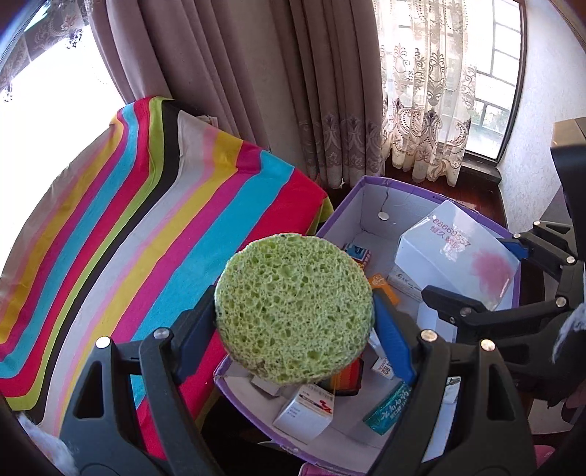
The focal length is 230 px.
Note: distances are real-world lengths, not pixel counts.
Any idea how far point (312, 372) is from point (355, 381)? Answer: Close to 7.0 in.
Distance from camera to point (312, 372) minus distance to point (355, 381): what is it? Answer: About -5.0 in.
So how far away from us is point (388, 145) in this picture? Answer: It's roughly 35.3 in from the lens.
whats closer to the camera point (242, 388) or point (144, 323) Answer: Point (242, 388), by the look of it.
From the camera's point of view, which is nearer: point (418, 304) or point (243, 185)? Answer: I'd say point (418, 304).
